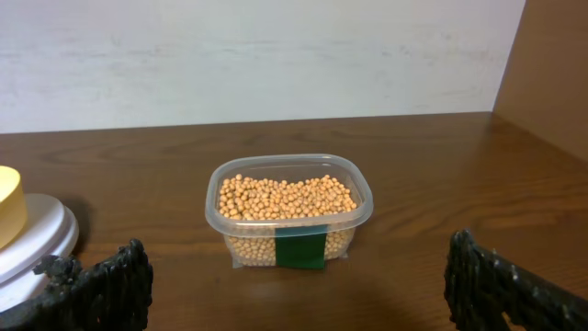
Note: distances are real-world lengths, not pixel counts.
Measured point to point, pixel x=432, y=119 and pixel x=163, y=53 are 568 mm apart.
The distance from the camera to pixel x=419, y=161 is 501 mm.
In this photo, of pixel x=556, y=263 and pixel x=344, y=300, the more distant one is pixel x=556, y=263.
